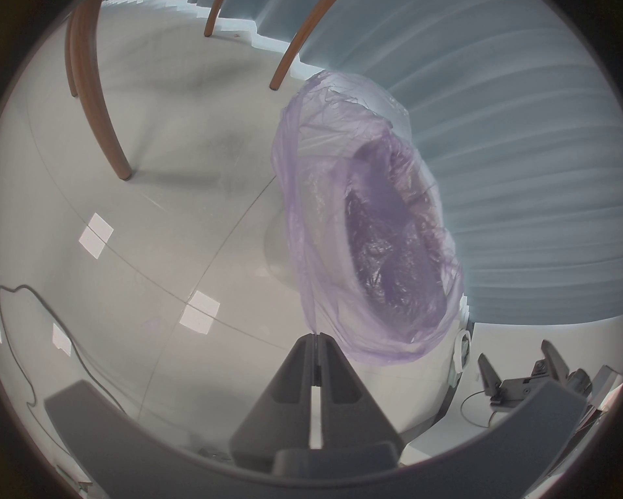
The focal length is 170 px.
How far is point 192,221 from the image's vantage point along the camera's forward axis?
258 millimetres

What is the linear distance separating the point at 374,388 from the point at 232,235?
0.659 metres

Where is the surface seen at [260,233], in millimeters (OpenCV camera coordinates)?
(-100, -31, 325)

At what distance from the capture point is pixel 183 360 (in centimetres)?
21.7

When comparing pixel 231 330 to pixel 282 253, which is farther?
pixel 282 253

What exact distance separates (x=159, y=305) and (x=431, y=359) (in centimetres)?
123.3

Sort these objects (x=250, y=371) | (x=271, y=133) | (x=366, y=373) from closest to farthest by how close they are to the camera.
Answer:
1. (x=250, y=371)
2. (x=271, y=133)
3. (x=366, y=373)

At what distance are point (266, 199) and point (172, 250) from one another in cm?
20.1

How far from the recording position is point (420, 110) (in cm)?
38.0

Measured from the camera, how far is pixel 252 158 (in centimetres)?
32.0

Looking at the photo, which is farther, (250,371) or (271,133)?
(271,133)

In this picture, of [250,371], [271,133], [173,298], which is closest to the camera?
[173,298]

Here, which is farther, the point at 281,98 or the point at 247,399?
the point at 281,98

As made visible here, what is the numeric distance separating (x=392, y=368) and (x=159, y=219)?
827 millimetres

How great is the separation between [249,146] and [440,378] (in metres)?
1.784

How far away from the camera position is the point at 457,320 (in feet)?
3.508

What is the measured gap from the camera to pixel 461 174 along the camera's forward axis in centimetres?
51.2

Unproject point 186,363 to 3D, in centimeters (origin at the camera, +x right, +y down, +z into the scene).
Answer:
(-21.8, 20.0, 21.9)

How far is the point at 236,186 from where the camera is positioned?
30.3 centimetres

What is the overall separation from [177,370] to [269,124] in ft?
1.783

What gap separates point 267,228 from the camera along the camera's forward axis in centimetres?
33.2

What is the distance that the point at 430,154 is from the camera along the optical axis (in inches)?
19.93

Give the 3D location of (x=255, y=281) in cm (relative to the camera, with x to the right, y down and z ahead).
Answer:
(-10.7, 6.2, 31.0)
